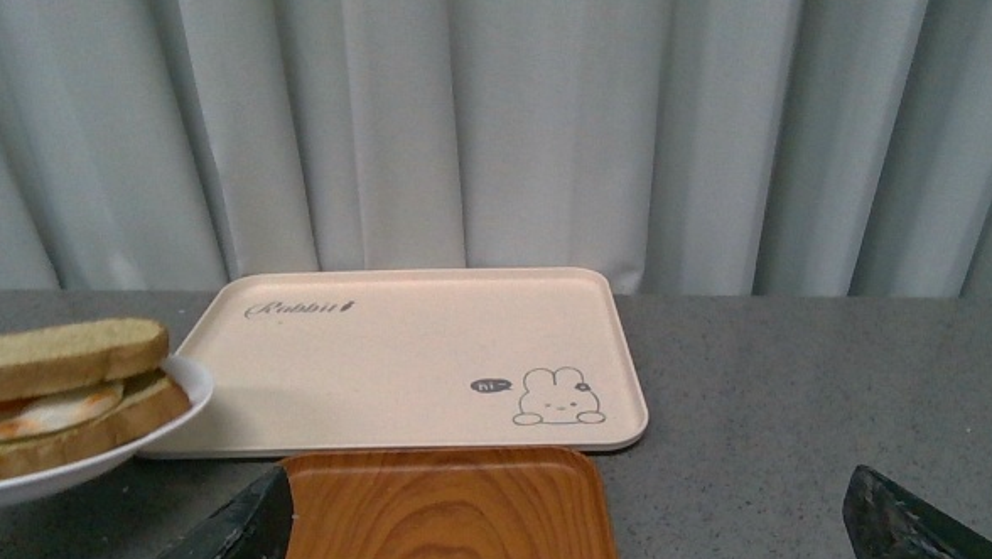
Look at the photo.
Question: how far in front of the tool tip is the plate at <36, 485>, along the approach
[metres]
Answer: 0.179

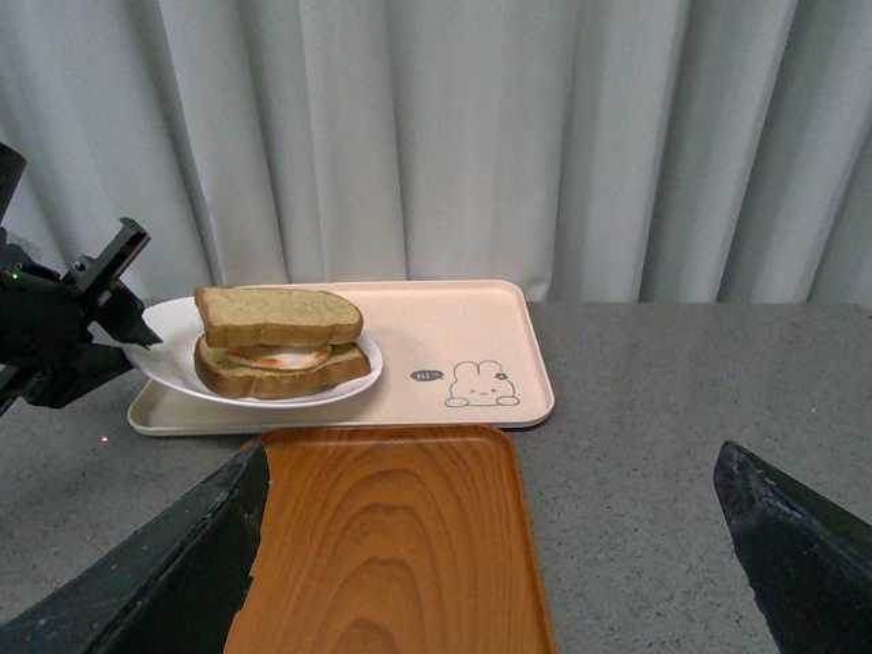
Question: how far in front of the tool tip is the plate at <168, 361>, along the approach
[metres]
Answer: 0.306

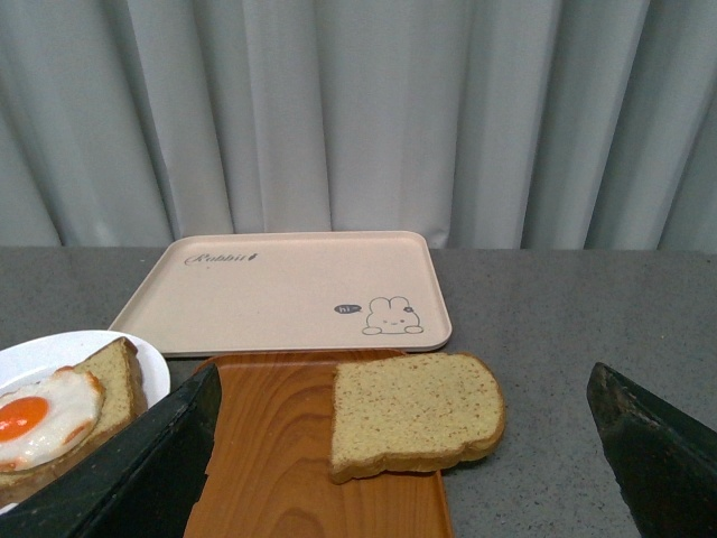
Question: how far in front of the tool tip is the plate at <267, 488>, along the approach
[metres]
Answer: 0.135

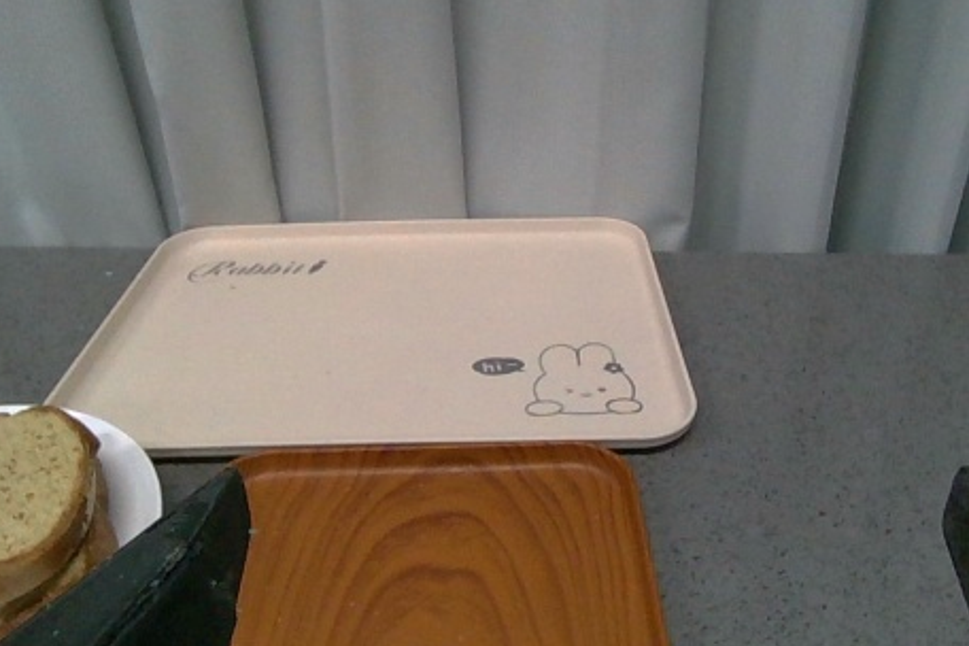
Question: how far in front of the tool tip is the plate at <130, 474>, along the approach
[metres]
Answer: 0.237

